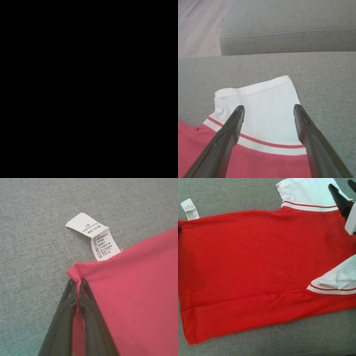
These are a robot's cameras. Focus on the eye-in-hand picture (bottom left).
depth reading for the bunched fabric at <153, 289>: 4.5 in.
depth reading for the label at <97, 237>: 4.5 in.
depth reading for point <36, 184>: 5.1 in.
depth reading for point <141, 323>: 4.1 in.
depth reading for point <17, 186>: 4.9 in.
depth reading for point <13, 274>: 3.5 in.
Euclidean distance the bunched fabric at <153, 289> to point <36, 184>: 6.4 in.
